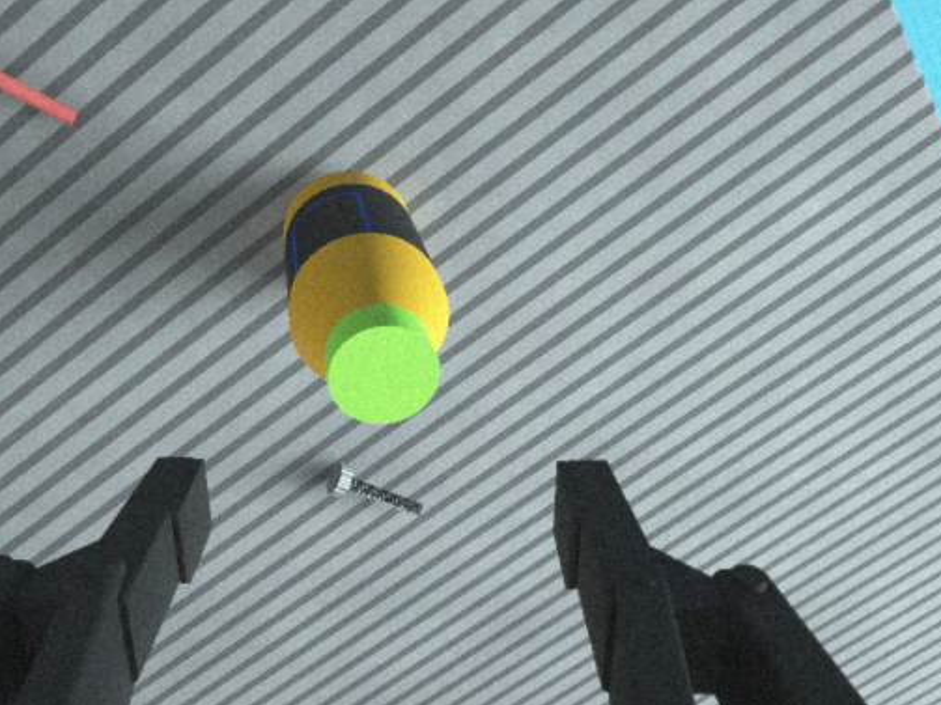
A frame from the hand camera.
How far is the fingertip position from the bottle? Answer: ~8.2 cm.
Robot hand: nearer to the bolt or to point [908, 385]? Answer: The bolt.
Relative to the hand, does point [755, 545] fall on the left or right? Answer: Right.
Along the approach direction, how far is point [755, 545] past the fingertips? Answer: ~22.0 cm.
